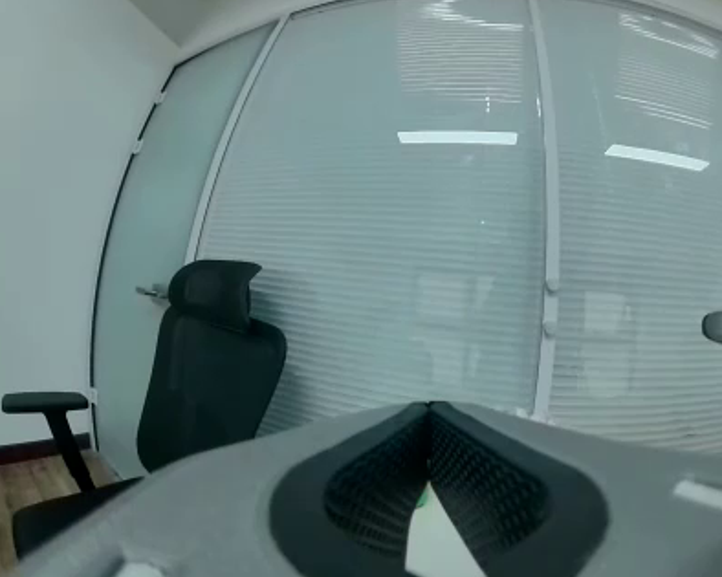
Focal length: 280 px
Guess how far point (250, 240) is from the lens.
Roughly 0.866 m from the viewpoint.
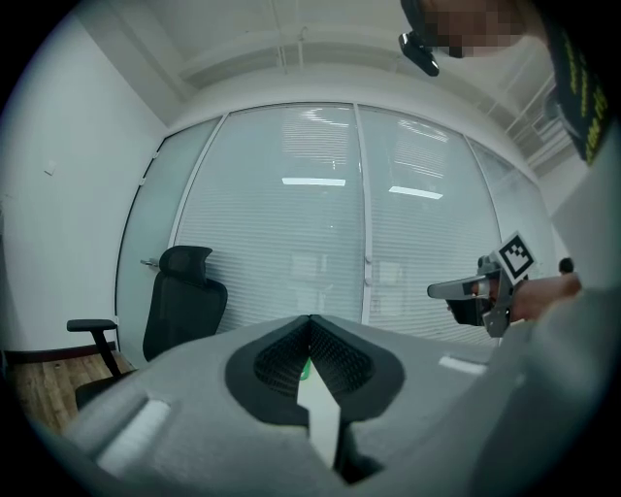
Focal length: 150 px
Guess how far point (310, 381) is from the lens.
Roughly 0.360 m from the viewpoint.
